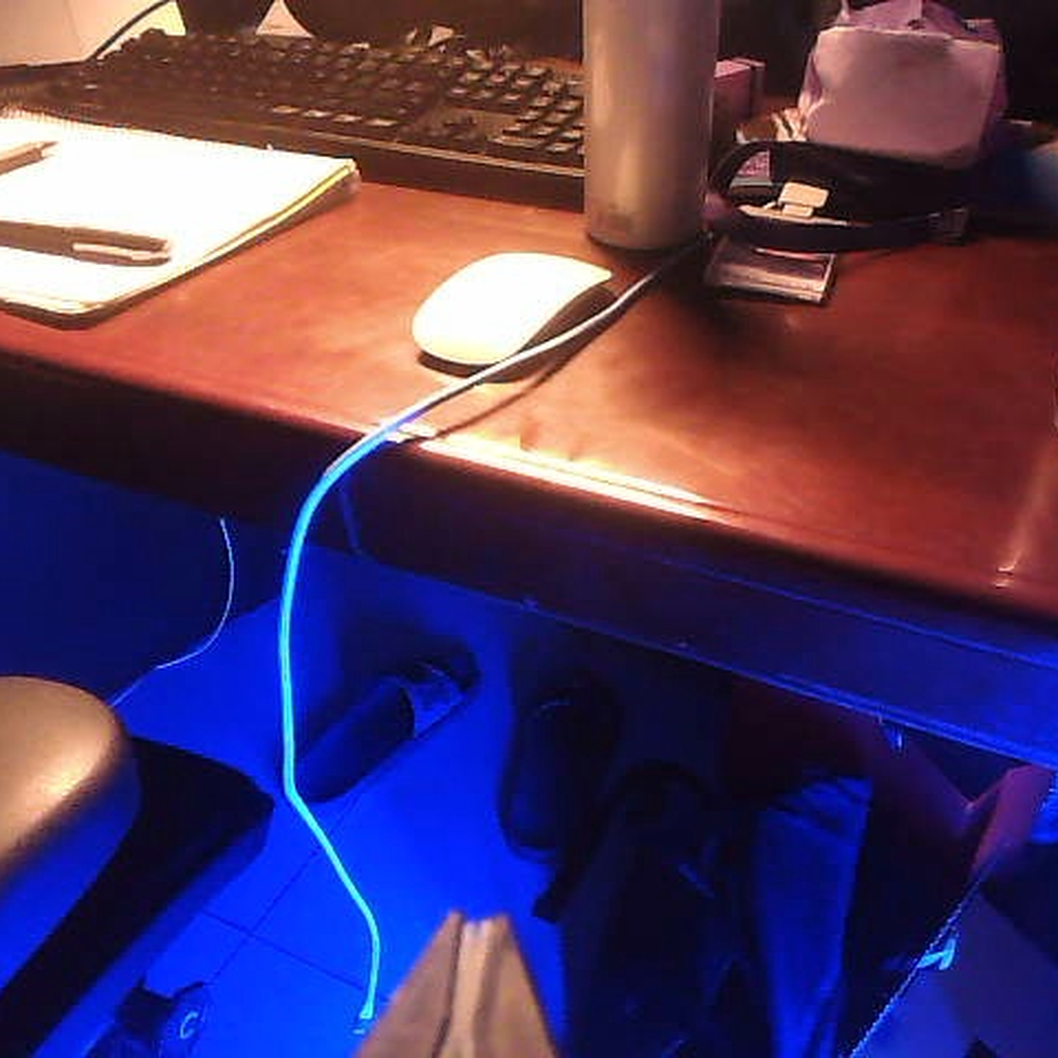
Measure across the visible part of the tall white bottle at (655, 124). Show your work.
Real span ≈ 6.3 cm
Edge pixels: (587, 124), (710, 124)
Span in pixels = 710 − 587 = 123 px
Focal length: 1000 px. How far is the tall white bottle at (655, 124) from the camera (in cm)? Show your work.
Depth = focal length × real span ÷ span in pixels = 1000 × 6.3 ÷ 123 = 51.2 cm
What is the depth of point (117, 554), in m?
1.261
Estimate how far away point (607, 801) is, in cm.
118.0
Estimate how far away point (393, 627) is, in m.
1.442
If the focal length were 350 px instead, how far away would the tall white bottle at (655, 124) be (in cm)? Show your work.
Depth = focal length × real span ÷ span in pixels = 350 × 6.3 ÷ 123 = 17.9 cm
